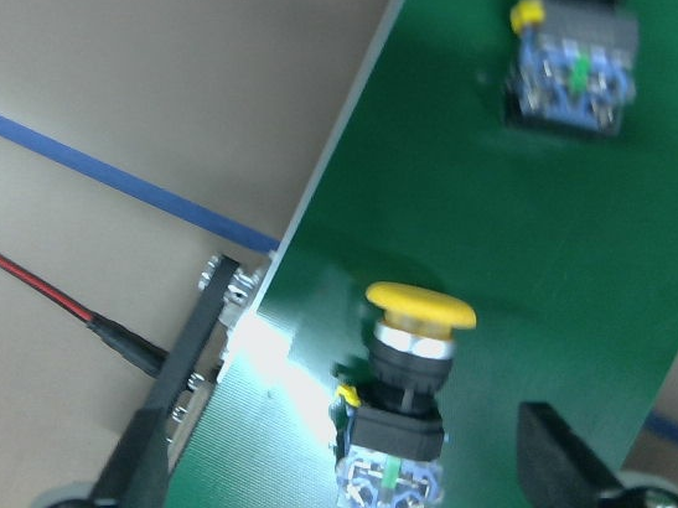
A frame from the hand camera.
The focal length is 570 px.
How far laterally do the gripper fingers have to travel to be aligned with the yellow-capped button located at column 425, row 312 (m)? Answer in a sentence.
The lateral offset of the yellow-capped button located at column 425, row 312 from the gripper fingertips is 0.035 meters to the right.
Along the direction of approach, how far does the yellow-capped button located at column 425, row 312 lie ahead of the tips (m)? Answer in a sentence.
Along the gripper's pointing direction, the yellow-capped button located at column 425, row 312 lies ahead of the fingertips by 0.048 meters.
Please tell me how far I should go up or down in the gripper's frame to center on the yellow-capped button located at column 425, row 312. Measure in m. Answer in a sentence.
The gripper's vertical error to the yellow-capped button located at column 425, row 312, expressed in its own frame, is 0.016 meters up.
